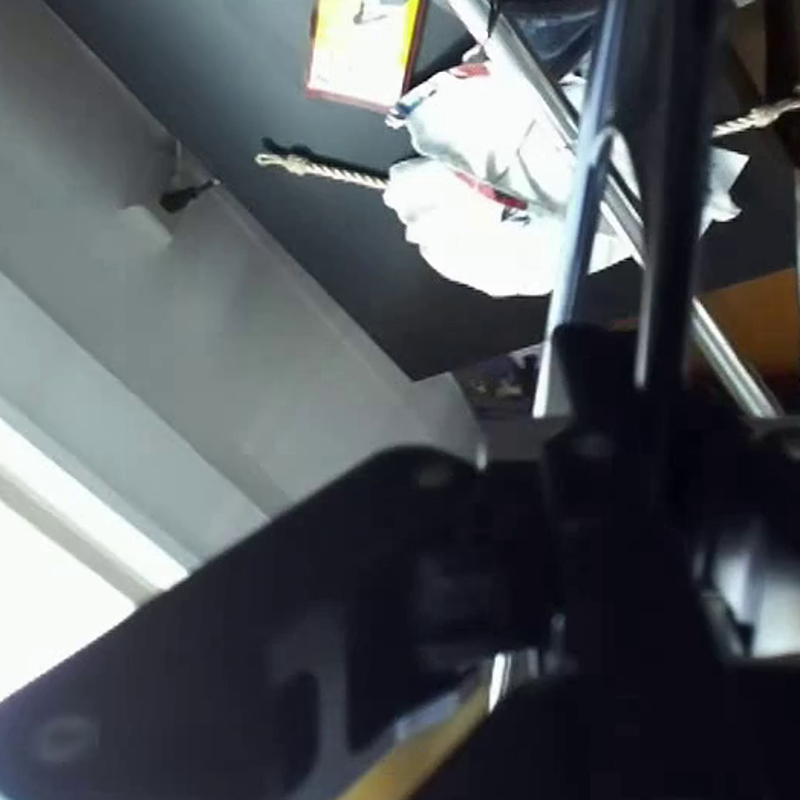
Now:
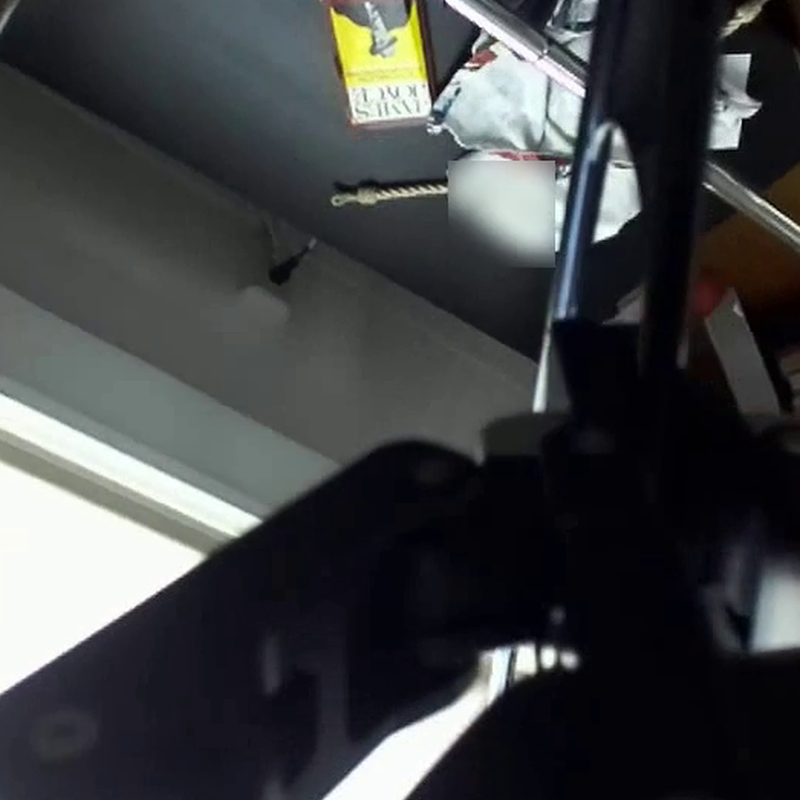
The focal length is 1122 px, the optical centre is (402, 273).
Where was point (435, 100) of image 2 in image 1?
[405, 93]
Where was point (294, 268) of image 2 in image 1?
[191, 199]
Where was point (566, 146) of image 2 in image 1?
[527, 189]
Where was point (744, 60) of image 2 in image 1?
[738, 161]
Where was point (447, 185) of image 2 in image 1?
[386, 183]
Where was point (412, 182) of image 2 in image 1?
[349, 166]
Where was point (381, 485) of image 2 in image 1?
on the gripper
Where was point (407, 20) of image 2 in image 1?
[405, 1]
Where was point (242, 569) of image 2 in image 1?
on the gripper
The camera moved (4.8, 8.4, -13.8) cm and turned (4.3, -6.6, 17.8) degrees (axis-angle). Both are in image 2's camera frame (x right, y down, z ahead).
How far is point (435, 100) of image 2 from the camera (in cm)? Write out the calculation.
Match in image 1: (405, 93)
Lens distortion: small
With the camera's turn undone = (405, 93) rotated by (-4.3, 6.6, -17.8) degrees = (490, 164)
Disparity in y = 164 - 100 = 64 px
Pixels from centre = 164 - 273 = -109 px
Depth = (focal length * move down - pixels from centre * move ahead) / disparity = (1122 * 8.4 - (-109) * (-13.8)) / 64 = (9424.8 - 1504.2) / 64 = 7920.6 / 64 = 123.8 cm
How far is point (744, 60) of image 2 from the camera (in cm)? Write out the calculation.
Match in image 1: (738, 161)
Lens distortion: small
With the camera's turn undone = (738, 161) rotated by (-4.3, 6.6, -17.8) degrees = (839, 121)
Disparity in x = 839 - 744 = 95 px
Pixels from centre = 839 - 402 = 437 px
Depth = (focal length * move right - pixels from centre * move ahead) / disparity = (1122 * 4.8 - 437 * (-13.8)) / 95 = (5385.6 - (-6030.6)) / 95 = 11416.2 / 95 = 120.2 cm
